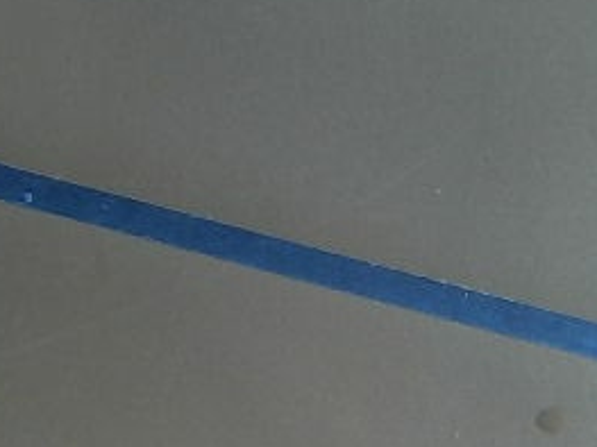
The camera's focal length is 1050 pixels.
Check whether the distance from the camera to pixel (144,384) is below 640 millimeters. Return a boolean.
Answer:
True
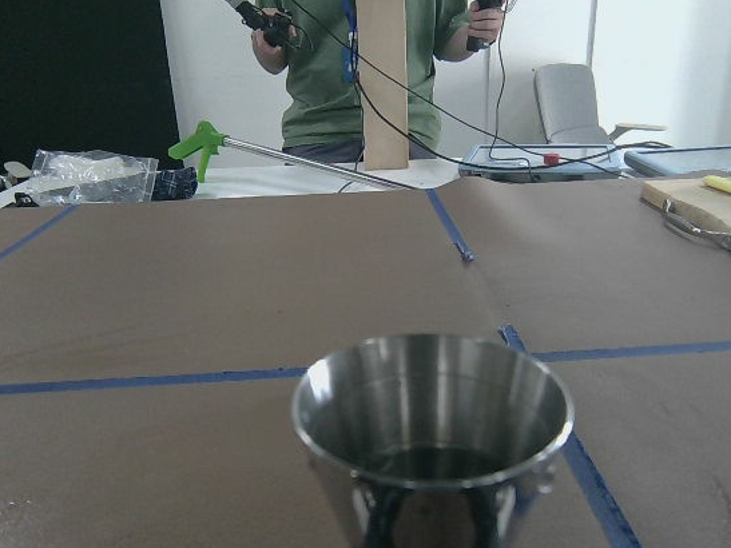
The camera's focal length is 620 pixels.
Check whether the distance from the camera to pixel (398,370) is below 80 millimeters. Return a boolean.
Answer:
False
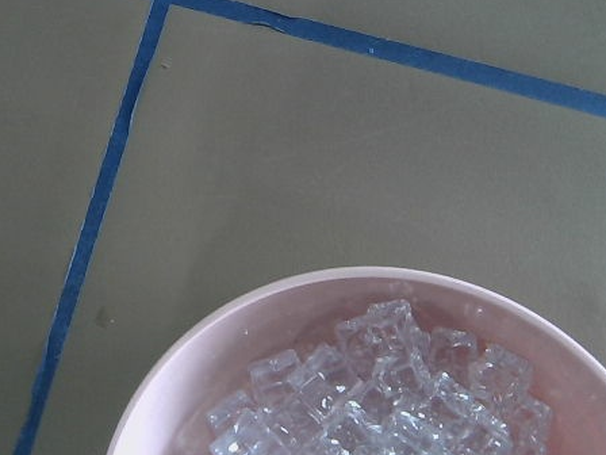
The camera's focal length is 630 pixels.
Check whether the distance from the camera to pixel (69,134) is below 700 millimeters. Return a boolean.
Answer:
True
